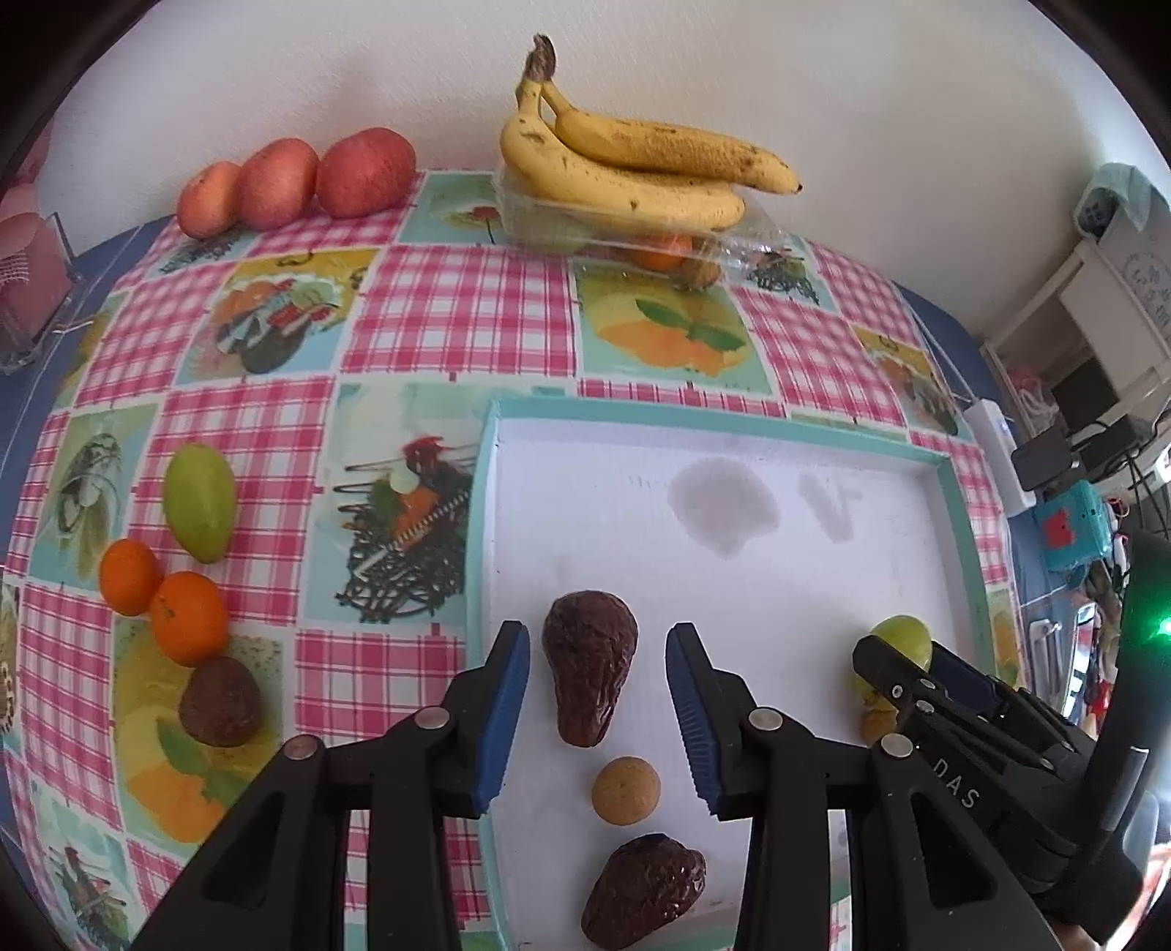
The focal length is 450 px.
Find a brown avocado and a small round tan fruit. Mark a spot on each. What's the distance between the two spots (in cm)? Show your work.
Brown avocado: at (588, 666), depth ≈ 14.4 cm
Small round tan fruit: at (624, 790), depth ≈ 13.5 cm
Gap across the image ≈ 4.6 cm
Depth gap = 14.4 − 13.5 = 0.9 cm
Straight-line distance = √(gap across the image² + depth gap²) = √(4.6² + 0.9²) = 4.7 cm
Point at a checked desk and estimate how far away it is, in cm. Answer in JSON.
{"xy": [453, 306], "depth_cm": 22.3}
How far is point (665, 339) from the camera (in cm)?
24.4
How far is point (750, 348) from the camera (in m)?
0.26
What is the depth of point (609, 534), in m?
0.19
